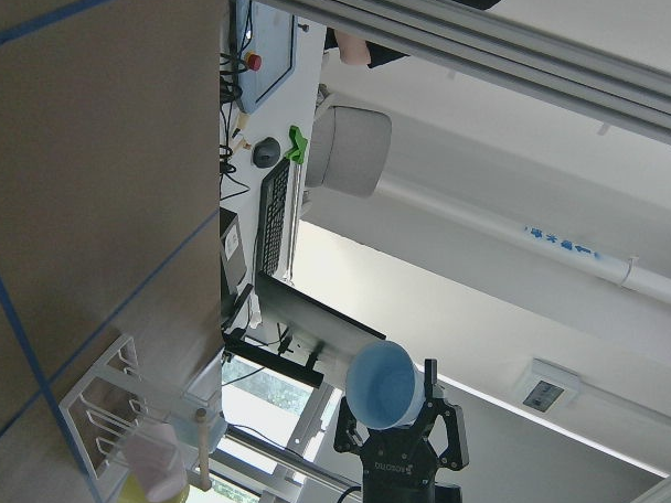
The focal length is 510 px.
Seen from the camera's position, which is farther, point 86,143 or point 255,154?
point 255,154

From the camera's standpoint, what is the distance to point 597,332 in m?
2.335

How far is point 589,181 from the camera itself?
2.608 metres

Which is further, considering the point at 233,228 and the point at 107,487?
the point at 233,228

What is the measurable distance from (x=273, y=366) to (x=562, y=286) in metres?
1.724

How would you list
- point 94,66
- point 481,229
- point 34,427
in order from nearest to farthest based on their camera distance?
1. point 94,66
2. point 34,427
3. point 481,229

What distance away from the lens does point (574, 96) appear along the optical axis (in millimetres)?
542

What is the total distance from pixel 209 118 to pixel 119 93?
0.206 m

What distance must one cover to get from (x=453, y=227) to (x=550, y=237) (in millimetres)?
468

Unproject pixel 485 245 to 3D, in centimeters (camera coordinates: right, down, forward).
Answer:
(75.4, -3.1, 258.4)

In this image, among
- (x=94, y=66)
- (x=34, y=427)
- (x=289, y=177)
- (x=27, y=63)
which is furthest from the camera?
(x=289, y=177)

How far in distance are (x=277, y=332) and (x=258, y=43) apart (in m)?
0.704

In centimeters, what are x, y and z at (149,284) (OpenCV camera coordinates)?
(-28.0, 4.9, 77.4)

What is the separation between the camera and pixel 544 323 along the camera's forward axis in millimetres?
2389

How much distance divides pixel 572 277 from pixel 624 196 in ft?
1.668

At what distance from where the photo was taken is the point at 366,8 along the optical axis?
22.36 inches

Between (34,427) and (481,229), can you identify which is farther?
(481,229)

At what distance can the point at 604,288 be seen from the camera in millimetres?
2494

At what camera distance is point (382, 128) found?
2148 mm

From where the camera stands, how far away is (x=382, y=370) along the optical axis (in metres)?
0.536

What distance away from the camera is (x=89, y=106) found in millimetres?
520

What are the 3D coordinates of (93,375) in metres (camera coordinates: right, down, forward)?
(-0.328, 0.168, 0.697)

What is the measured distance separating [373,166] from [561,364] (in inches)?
53.85
